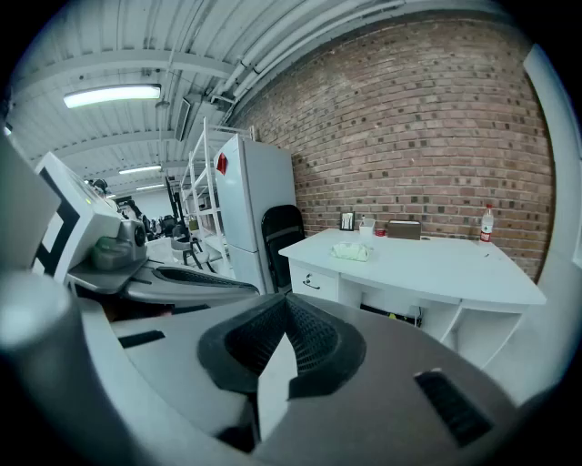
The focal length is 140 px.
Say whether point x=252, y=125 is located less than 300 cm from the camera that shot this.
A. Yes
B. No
A. Yes
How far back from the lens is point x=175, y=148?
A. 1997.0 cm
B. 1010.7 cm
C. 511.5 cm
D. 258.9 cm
D. 258.9 cm
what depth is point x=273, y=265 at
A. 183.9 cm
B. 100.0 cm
B. 100.0 cm
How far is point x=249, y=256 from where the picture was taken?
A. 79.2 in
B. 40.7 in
B. 40.7 in
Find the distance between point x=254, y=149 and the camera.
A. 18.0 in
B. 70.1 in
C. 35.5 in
C. 35.5 in
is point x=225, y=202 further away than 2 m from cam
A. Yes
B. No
B. No
